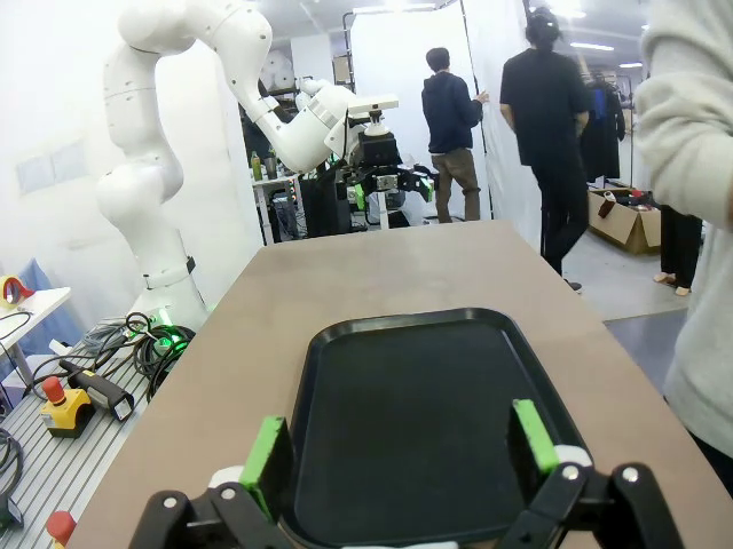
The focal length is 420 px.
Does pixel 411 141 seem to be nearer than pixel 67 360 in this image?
No

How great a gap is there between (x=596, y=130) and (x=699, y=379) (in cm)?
403.8

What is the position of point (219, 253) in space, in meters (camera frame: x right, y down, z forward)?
(-0.686, -0.170, 1.976)

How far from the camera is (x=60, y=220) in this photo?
74.45 inches

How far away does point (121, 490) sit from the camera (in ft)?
1.069

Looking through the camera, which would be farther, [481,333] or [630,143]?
[630,143]

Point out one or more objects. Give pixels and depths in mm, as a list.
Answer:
- tray (424,402): 397 mm

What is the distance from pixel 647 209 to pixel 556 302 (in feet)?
9.610

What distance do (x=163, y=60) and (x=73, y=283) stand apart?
1.351 metres

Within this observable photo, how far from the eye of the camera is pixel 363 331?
0.538 m

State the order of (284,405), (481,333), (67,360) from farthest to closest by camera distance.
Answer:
(67,360) → (481,333) → (284,405)

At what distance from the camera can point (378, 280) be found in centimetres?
68.7

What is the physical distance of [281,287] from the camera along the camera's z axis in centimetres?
73.2

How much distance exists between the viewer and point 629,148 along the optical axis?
3.776m

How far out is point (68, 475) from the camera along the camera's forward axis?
48.6 cm

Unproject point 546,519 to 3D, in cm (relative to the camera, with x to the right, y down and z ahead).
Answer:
(4.0, 5.0, 7.4)

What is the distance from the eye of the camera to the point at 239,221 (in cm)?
192.3

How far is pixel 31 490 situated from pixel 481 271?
0.818 metres
